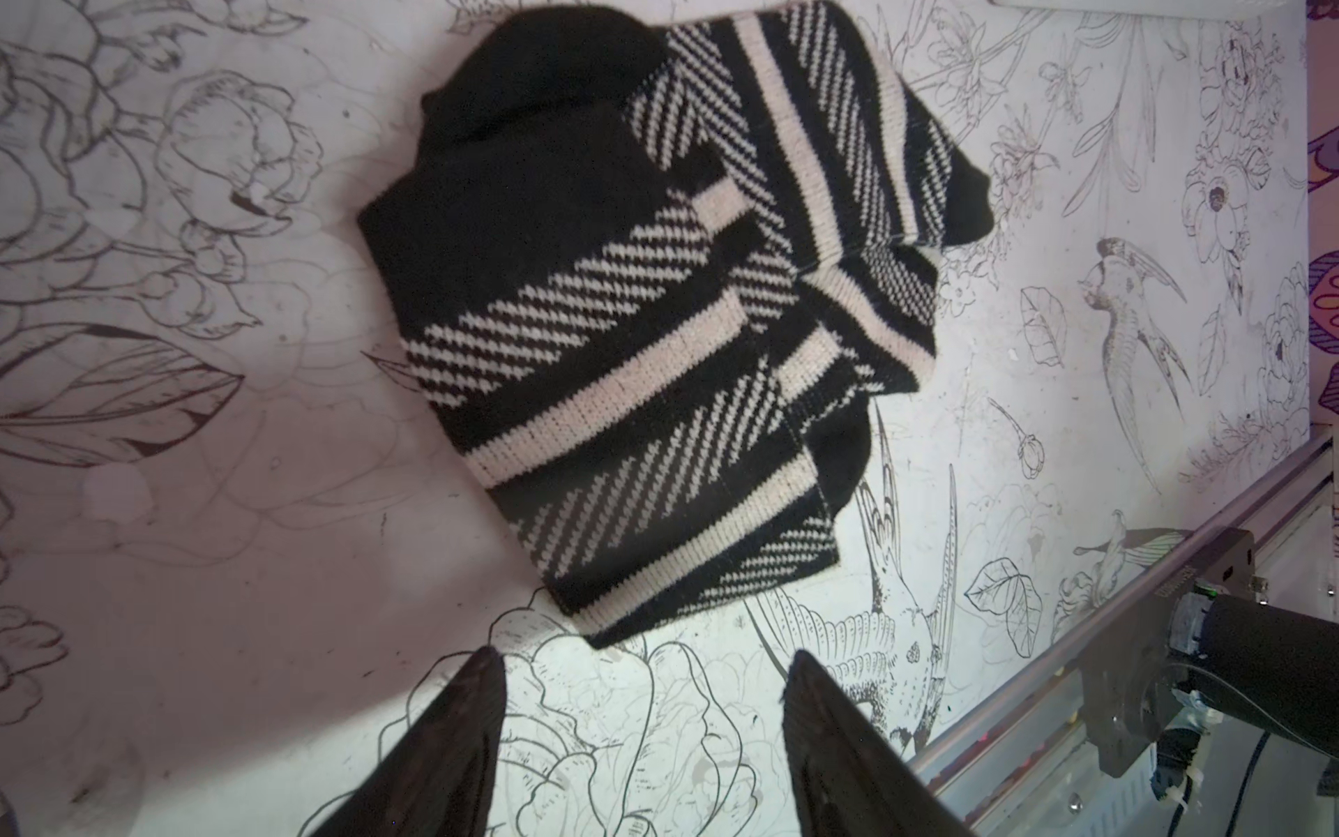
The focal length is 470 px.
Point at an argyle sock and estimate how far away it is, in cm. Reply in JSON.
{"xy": [602, 385], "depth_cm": 10.9}
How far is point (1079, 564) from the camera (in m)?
0.254
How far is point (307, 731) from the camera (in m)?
0.111
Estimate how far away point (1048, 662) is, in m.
0.244
